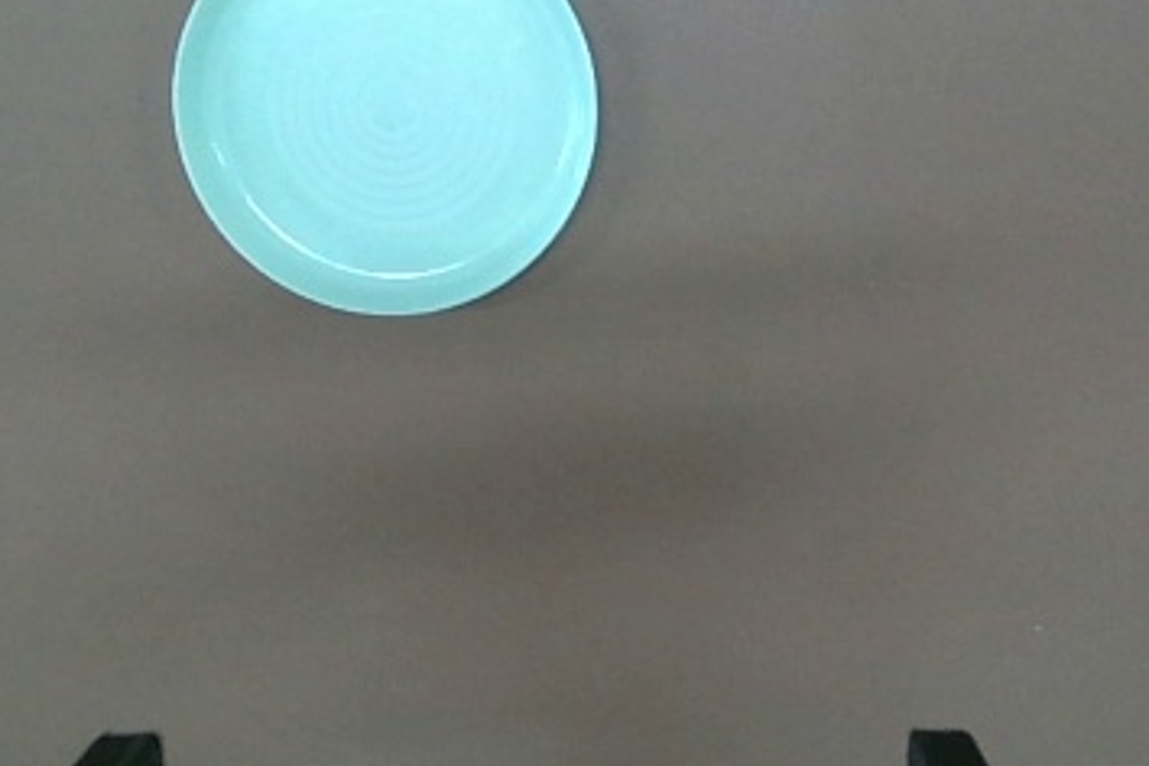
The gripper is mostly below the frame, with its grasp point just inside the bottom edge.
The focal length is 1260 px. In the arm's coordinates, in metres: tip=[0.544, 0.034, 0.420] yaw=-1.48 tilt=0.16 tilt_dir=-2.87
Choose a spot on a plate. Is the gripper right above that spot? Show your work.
Plate: pixel (387, 95)
Going straight down, the gripper lands at: (566, 206)
Offset right in the picture ≈ -0.080 m
Offset up in the picture ≈ 0.049 m
Picture right, in the arm's axes = (cos(yaw), sin(yaw)) = (cos(-1.48), sin(-1.48)) = (0.091, -0.996)
Picture up, in the arm's axes = (-sin(yaw), cos(yaw)) = (0.996, 0.091)
Move = offset right × picture right + offset up × picture up = -0.080 × (0.091, -0.996) + 0.049 × (0.996, 0.091) = (0.042, 0.084) m
Goal = tip + move = (0.544, 0.034) + (0.042, 0.084) = (0.586, 0.118) m
Length of the move = √(0.042² + 0.084²) = 0.094 m
Lined up (within 0.02 m)? 0.094 ≥ 0.02, so no
